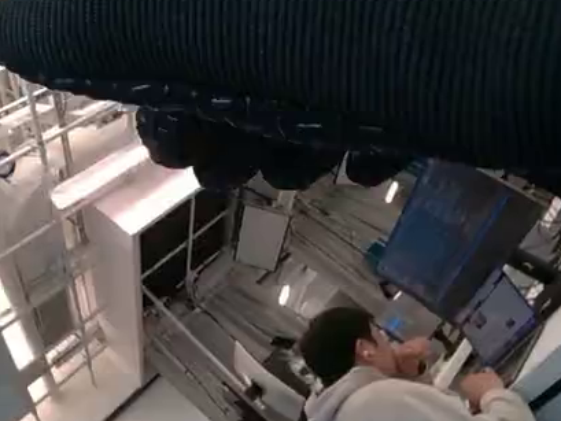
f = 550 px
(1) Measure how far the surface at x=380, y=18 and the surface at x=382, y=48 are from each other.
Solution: 0.3 centimetres
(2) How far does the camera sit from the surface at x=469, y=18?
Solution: 6.0 centimetres
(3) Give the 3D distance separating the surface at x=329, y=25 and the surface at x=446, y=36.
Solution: 1.3 centimetres
